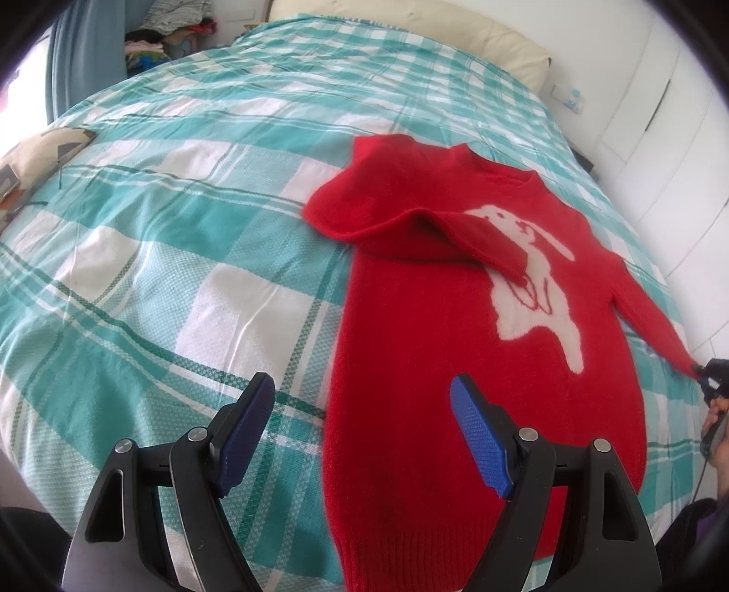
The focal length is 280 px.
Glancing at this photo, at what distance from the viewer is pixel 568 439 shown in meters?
0.154

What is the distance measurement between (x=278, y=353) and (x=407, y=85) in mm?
945

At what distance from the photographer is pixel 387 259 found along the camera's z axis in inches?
8.66

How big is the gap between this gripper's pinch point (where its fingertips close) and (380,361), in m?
0.042

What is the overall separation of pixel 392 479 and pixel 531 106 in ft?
5.220

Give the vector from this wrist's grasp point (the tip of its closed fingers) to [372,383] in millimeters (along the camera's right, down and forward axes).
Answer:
(8, 13, 31)

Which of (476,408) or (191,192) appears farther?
(191,192)

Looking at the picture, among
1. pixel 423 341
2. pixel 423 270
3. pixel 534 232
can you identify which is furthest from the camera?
pixel 534 232

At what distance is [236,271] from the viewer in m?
0.189

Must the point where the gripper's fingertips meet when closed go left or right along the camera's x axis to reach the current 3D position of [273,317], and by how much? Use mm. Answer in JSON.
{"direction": "left", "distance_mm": 56}

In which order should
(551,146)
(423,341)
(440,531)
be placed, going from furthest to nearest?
(551,146) > (423,341) > (440,531)

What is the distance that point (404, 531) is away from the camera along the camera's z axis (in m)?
0.110

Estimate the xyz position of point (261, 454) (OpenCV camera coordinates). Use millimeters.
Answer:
(-52, 80, 126)

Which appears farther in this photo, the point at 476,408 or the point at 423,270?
the point at 423,270

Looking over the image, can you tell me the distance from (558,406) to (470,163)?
342 mm

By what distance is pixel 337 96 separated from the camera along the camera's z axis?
0.433m

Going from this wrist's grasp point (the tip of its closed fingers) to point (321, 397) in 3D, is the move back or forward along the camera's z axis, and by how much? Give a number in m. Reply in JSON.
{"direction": "forward", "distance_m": 0.023}

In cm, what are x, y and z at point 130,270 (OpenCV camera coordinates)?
(-18.6, -2.6, 16.9)

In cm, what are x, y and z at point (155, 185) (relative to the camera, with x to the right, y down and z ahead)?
(-22.2, -12.6, 22.5)

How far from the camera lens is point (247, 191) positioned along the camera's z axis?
0.803 ft

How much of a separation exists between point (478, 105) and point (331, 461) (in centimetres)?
108.9

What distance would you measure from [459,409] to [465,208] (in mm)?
255

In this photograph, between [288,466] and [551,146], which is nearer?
[288,466]

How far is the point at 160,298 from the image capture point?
16.3 centimetres

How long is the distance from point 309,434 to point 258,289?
102 mm

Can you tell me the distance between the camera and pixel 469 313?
205 mm

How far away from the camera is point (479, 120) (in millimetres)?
601
